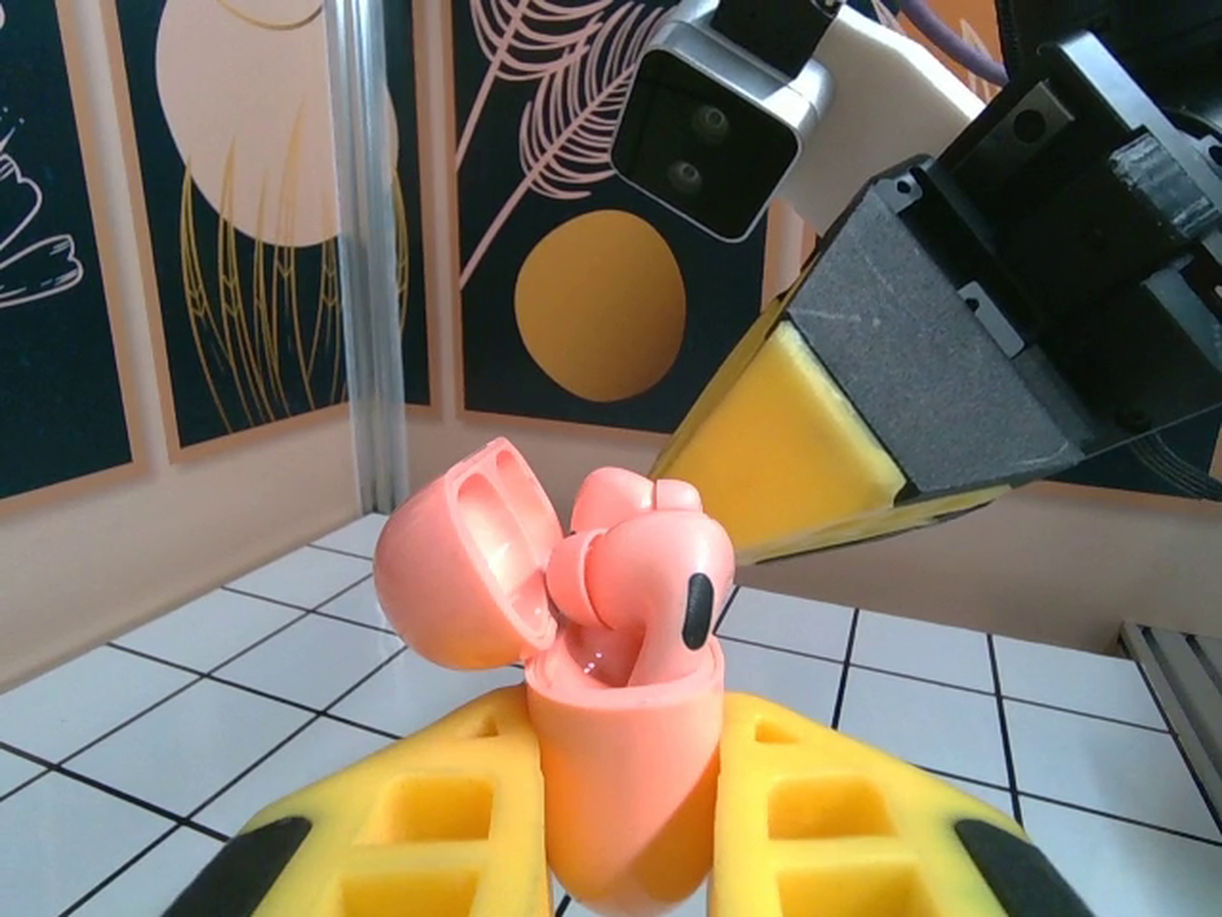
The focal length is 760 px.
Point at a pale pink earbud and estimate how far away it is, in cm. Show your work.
Pixel: (652, 577)
Edge pixels: (571, 622), (732, 574)
Size in pixels = √((732 − 571)² + (622 − 574)²) = 168 px
Physical size ≈ 1.9 cm
Depth = focal length × physical size ÷ size in pixels = 760 × 1.9 ÷ 168 = 8.6 cm
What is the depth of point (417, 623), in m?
0.077
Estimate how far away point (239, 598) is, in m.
0.614
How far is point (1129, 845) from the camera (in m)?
0.384
